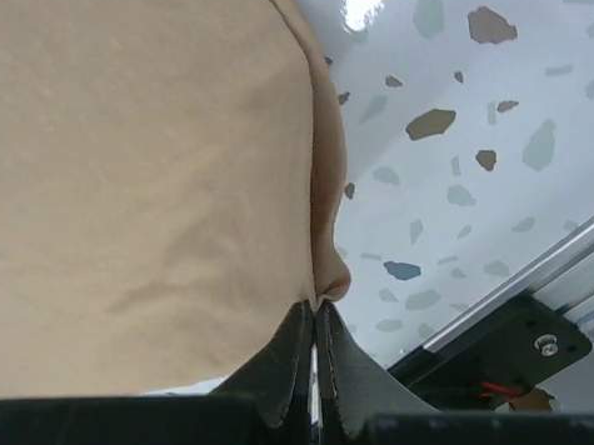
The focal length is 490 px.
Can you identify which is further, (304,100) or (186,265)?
(186,265)

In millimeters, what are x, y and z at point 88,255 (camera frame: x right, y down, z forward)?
(-106, 17, 254)

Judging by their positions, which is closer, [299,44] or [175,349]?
[299,44]

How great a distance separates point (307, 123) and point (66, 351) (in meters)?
0.213

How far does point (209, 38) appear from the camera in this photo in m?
0.186

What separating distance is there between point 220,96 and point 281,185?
0.046m

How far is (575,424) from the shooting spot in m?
0.031

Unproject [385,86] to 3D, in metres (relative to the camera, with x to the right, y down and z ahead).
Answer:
(0.036, -0.054, 0.198)

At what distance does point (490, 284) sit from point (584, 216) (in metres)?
0.060

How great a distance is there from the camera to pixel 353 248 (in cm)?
25.1

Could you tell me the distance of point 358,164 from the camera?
0.221m

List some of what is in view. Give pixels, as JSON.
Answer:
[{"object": "hem", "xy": [328, 279]}]

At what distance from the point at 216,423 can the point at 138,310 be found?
260 mm

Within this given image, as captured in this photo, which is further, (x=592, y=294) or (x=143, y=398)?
(x=592, y=294)

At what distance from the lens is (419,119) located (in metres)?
0.207

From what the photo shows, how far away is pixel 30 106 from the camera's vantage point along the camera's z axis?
0.672 ft

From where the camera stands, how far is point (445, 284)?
268 mm

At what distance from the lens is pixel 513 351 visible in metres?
0.293
